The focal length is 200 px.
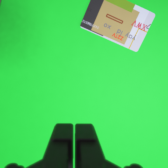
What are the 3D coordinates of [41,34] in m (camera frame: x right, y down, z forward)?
(-0.057, -0.066, 0.271)

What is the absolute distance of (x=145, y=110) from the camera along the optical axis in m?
0.306

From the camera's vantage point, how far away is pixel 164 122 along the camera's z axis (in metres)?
0.312

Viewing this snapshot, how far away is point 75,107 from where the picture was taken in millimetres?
299

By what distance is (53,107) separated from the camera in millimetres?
297

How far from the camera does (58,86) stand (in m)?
0.290

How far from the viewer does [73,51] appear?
279mm

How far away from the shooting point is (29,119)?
0.985ft

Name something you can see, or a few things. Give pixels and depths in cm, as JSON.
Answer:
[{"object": "card", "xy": [118, 22], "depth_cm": 27.2}]

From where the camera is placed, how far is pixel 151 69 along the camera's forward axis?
29.1cm

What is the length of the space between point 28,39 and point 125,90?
0.154m

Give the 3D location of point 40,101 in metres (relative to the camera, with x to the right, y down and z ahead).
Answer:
(-0.063, 0.025, 0.294)

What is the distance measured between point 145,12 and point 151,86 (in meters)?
0.101
